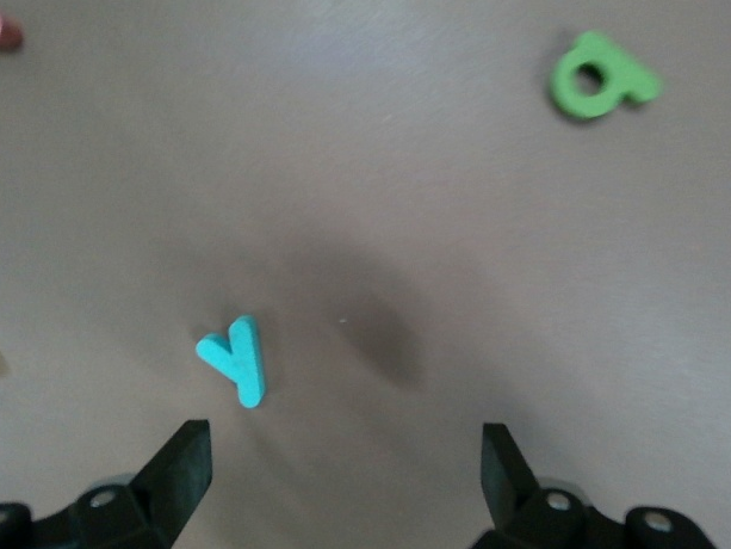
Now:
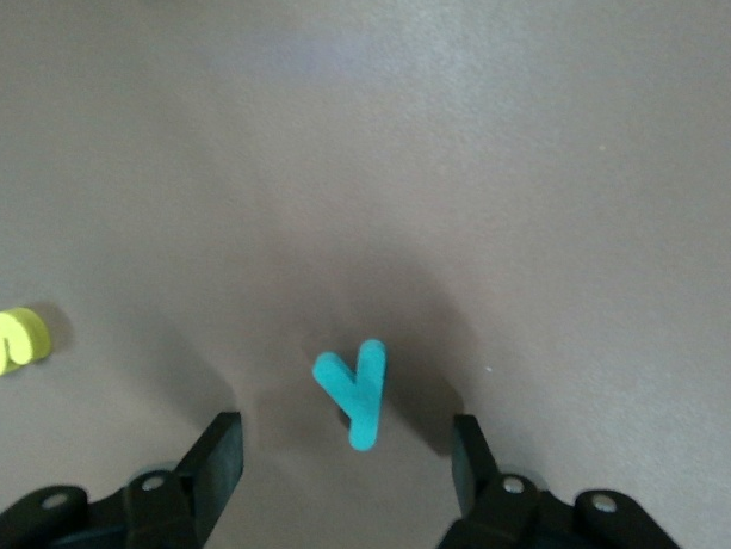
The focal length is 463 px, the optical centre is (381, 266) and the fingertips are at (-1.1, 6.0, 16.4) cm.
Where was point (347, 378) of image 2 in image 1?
[225, 351]
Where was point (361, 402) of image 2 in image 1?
[240, 368]
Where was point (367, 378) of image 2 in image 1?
[240, 348]
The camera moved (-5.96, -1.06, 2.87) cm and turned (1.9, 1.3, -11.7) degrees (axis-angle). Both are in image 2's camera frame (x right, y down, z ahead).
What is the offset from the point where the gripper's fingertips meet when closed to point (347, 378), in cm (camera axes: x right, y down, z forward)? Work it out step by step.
Same point in image 1: (225, 351)
Lens distortion: small
Without the rotation = (225, 351) rotated by (-1.9, -1.3, 11.7) degrees = (197, 333)
Shift in x = 197 − 347 = -150 px
Pixels from centre = 197 − 381 = -184 px
Depth = (focal length × move right − pixels from centre × move ahead) / shift = (463 × (-5.96) − (-184) × 2.87) / (-150) = (-2759.48 − (-528.08)) / (-150) = -2231.4 / (-150) = 14.9 cm
Right of the camera = (x − centre x) × depth / focal length = (347 − 381) × 14.9 / 463 = -1.1 cm
Down from the camera = (y − centre y) × depth / focal length = (378 − 266) × 14.9 / 463 = 3.6 cm
From the fingertips = (right, down, depth) − fingertips = (-1.1, 3.6, 14.9) − (-1.1, 6.0, 16.4) = (0.0, -2.4, -1.5) cm
Between the fingers? no
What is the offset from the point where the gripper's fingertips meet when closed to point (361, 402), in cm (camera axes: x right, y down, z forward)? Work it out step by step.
Same point in image 1: (240, 368)
Lens distortion: small
Without the rotation = (240, 368) rotated by (-1.9, -1.3, 11.7) degrees = (208, 353)
Shift in x = 208 − 361 = -153 px
Pixels from centre = 208 − 381 = -173 px
Depth = (focal length × move right − pixels from centre × move ahead) / shift = (463 × (-5.96) − (-173) × 2.87) / (-153) = (-2759.48 − (-496.51)) / (-153) = -2262.97 / (-153) = 14.8 cm
Right of the camera = (x − centre x) × depth / focal length = (361 − 381) × 14.8 / 463 = -0.6 cm
Down from the camera = (y − centre y) × depth / focal length = (402 − 266) × 14.8 / 463 = 4.3 cm
From the fingertips = (right, down, depth) − fingertips = (-0.6, 4.3, 14.8) − (-1.1, 6.0, 16.4) = (0.5, -1.7, -1.6) cm
Between the fingers? maybe
